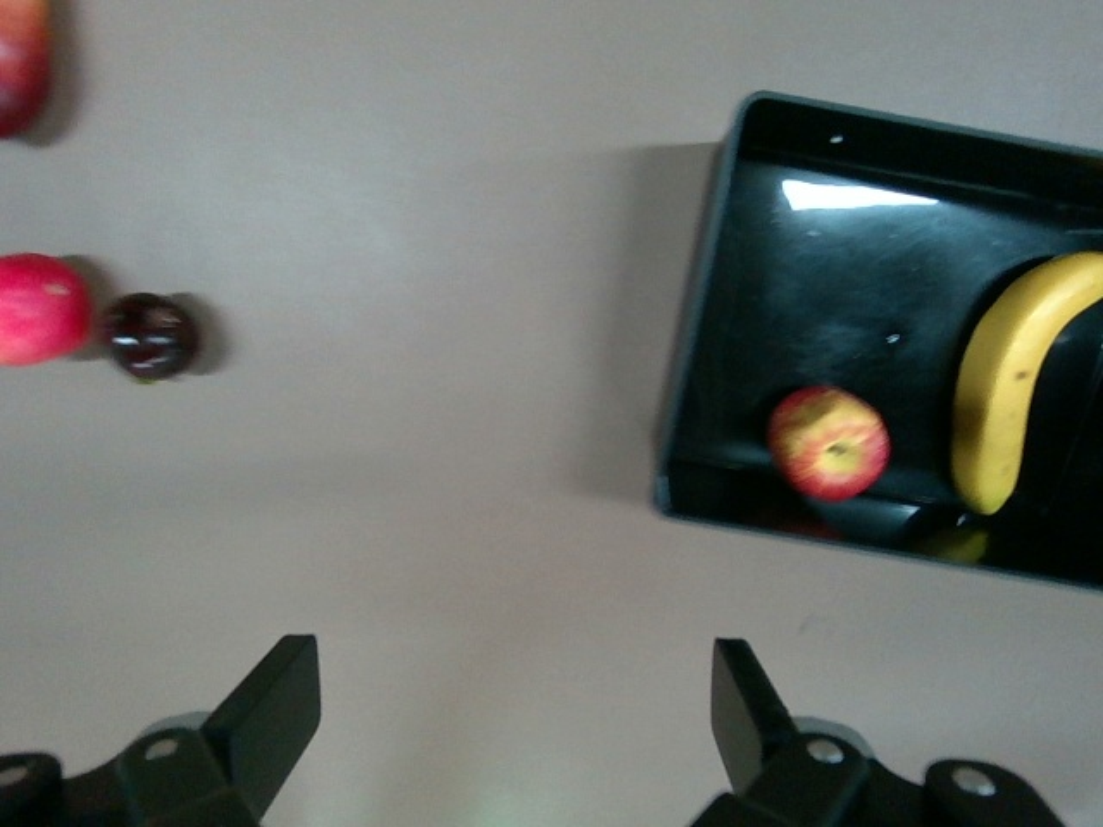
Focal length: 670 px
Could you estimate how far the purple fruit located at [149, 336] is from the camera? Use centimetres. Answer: Roughly 44.0 cm
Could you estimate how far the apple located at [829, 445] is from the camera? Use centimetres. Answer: Roughly 42.2 cm
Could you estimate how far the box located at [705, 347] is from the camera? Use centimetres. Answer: Roughly 47.5 cm
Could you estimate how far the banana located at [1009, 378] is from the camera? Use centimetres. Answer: Roughly 42.8 cm
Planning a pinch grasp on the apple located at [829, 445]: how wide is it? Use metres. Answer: Roughly 0.077 m
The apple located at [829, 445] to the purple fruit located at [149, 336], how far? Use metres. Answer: Roughly 0.450 m
